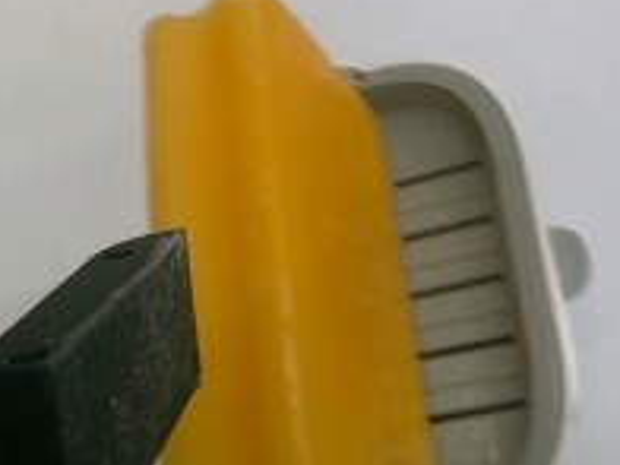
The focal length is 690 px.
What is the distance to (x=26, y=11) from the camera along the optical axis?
257 millimetres

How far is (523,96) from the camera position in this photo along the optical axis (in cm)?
24.7

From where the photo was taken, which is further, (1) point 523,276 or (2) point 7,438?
(1) point 523,276

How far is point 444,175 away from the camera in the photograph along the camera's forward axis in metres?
0.191

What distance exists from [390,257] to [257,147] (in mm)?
57

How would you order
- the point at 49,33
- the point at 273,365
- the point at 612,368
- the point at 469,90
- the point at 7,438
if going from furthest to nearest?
the point at 49,33, the point at 612,368, the point at 469,90, the point at 273,365, the point at 7,438

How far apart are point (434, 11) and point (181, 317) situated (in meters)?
0.198

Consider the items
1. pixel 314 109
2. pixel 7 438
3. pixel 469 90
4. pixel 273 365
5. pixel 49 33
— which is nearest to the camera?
pixel 7 438

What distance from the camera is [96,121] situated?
0.241 meters

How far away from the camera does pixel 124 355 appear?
0.279 feet

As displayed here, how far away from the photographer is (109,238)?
0.226m

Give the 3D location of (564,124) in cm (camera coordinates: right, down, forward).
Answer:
(9.3, -3.9, 24.3)

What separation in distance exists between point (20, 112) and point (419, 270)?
0.144 metres

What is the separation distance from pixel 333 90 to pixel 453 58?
0.097 m

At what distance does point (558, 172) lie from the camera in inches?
9.29

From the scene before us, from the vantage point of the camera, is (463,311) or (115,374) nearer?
(115,374)

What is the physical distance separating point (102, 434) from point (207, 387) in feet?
0.140

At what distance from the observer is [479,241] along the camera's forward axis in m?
0.182

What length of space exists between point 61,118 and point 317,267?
0.456 ft

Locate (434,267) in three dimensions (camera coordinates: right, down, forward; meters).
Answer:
(0.034, 0.009, 0.184)

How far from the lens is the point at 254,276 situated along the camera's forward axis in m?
0.127

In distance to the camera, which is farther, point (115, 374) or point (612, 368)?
point (612, 368)

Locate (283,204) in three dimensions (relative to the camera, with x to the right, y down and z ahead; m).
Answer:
(-0.004, -0.005, 0.132)
